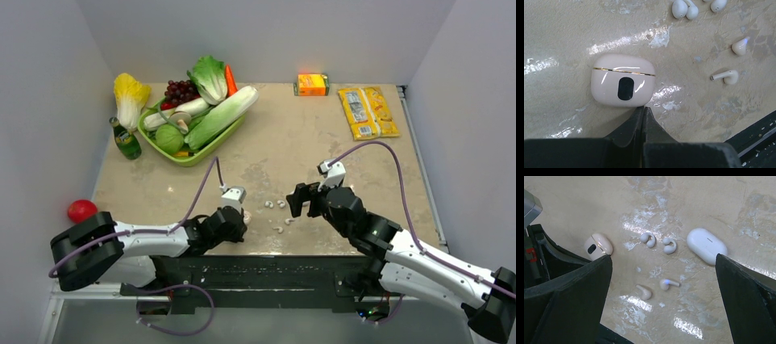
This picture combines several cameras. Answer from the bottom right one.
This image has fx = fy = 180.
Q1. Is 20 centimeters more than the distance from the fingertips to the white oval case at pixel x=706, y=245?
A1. yes

